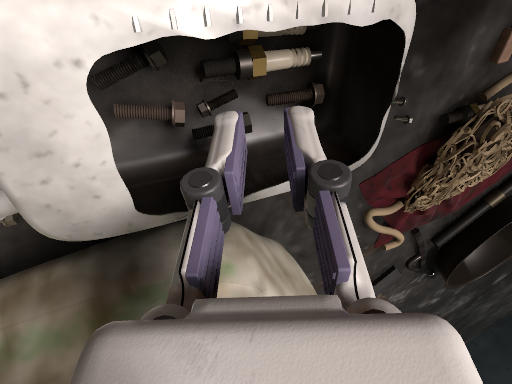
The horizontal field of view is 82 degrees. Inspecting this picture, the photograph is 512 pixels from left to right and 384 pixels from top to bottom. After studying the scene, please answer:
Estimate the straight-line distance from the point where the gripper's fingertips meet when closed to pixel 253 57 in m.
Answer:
0.058

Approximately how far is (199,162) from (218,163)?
0.087 m

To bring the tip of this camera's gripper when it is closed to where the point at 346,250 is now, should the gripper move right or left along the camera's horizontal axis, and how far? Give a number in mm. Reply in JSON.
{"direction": "right", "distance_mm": 20}

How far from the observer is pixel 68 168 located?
0.112 metres

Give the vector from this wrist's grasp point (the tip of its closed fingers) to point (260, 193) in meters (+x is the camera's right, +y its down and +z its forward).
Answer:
(-0.002, 0.020, 0.024)

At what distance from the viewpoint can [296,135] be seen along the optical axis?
0.119 metres

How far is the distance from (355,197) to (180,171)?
18.9 centimetres

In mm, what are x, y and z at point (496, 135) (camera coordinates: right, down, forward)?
(212, -50, 261)

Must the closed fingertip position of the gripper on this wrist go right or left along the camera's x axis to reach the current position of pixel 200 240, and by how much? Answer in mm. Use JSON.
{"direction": "left", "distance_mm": 20}

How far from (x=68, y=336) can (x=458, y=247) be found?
0.487 meters

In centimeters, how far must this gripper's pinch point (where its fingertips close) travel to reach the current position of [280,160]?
6.4

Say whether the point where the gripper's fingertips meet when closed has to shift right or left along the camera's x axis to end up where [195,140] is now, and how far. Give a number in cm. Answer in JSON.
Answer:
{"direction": "left", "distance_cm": 4.2}

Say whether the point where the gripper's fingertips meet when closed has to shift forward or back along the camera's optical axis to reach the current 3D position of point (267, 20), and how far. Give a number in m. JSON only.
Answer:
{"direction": "back", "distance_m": 0.028}

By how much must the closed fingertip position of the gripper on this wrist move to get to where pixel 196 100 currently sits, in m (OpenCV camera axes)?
(-0.040, -0.035, 0.042)

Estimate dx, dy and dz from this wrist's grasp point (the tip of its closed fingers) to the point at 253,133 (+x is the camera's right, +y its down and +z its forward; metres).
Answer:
(-0.006, -0.021, 0.071)

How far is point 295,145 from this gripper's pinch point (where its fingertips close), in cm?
2.3

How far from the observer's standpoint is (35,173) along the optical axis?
0.359 feet

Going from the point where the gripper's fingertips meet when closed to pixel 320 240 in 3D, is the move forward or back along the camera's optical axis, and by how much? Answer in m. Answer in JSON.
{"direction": "back", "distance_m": 0.040}

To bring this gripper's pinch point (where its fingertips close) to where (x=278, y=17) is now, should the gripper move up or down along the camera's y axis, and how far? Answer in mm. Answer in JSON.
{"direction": "up", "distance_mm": 44}

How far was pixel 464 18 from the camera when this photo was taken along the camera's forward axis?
8.51 inches
